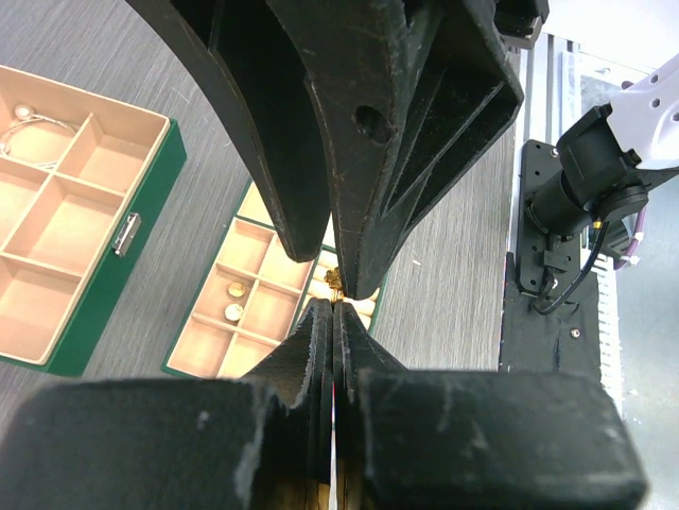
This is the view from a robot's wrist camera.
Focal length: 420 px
Comparing how far the point at (285, 311) and the point at (612, 243) are from the camera, the farther is the point at (612, 243).
Seen from the camera, the point at (596, 448) lies at a depth of 3.0 cm.
Seen from the camera, of the point at (4, 328) and the point at (408, 126) the further one is the point at (4, 328).
Along the camera's viewing axis, the point at (602, 85) is 58.2 cm out.
The z-distance from the camera to the point at (42, 337) is 33.5 cm.
